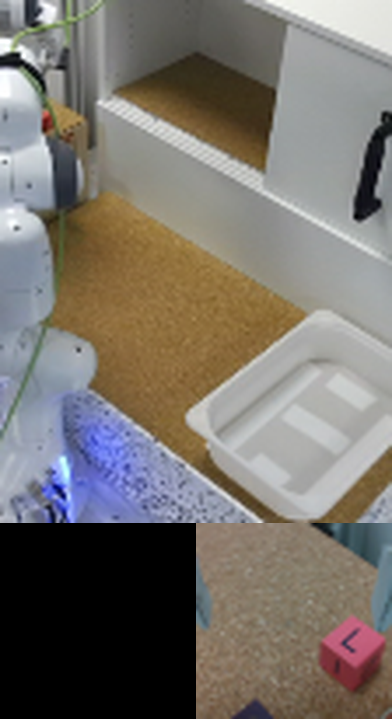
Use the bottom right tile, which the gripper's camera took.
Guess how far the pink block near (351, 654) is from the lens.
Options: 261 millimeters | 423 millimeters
261 millimeters
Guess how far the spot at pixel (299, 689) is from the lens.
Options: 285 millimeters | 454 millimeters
285 millimeters
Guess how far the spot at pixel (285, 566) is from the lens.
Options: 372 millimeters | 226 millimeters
372 millimeters
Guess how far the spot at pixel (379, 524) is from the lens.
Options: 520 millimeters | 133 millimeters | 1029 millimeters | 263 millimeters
1029 millimeters
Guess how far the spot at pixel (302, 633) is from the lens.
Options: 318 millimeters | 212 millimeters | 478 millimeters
318 millimeters
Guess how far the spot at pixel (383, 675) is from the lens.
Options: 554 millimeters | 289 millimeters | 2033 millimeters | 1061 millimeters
289 millimeters
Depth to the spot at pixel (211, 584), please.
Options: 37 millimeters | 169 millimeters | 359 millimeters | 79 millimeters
359 millimeters
